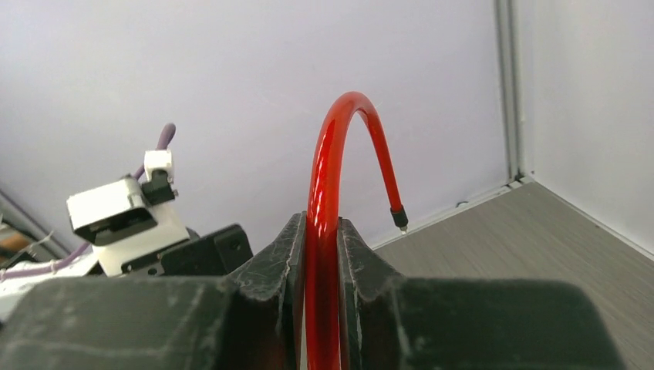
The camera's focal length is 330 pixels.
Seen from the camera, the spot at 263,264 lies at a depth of 9 centimeters.
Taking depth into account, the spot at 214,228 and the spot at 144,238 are 54 centimeters apart.
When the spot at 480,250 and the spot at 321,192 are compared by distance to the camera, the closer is the spot at 321,192.
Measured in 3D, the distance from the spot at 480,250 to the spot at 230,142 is 56 centimeters.
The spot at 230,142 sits 67 centimeters from the camera.
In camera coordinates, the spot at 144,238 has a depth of 24 centimeters.
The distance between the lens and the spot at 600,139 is 57 centimeters.
